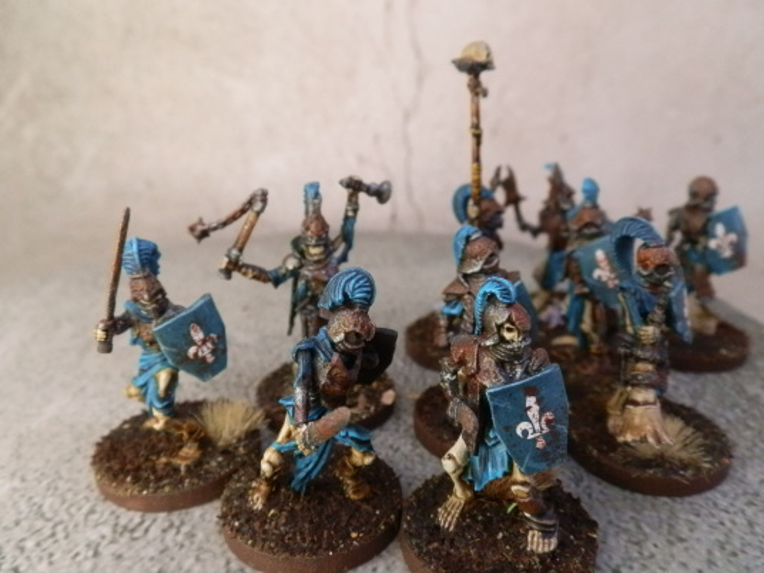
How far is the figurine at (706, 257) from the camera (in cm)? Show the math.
Edges: (704, 176), (708, 371)
Physical size ≈ 4.0 cm
Apparent size = sqrt((708 - 704)^2 + (371 - 176)^2) = 195 px
Focal length ≈ 620 px
Distance from the camera = focal length * physical size / apparent size = 620 * 4.0 / 195 = 12.7 cm
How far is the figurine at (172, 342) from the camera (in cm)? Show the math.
Edges: (128, 209), (115, 504)
Physical size ≈ 4.3 cm
Apparent size = sqrt((128 - 115)^2 + (504 - 209)^2) = 295 px
Distance from the camera = focal length * physical size / apparent size = 620 * 4.3 / 295 = 9.0 cm
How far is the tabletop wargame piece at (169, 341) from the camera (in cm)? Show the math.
Edges: (155, 242), (144, 511)
Physical size ≈ 3.9 cm
Apparent size = sqrt((155 - 144)^2 + (511 - 242)^2) = 269 px
Distance from the camera = focal length * physical size / apparent size = 620 * 3.9 / 269 = 9.0 cm
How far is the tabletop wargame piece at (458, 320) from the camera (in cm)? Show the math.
Edges: (526, 290), (414, 432)
Physical size ≈ 2.9 cm
Apparent size = sqrt((526 - 414)^2 + (432 - 290)^2) = 181 px
Distance from the camera = focal length * physical size / apparent size = 620 * 2.9 / 181 = 9.9 cm
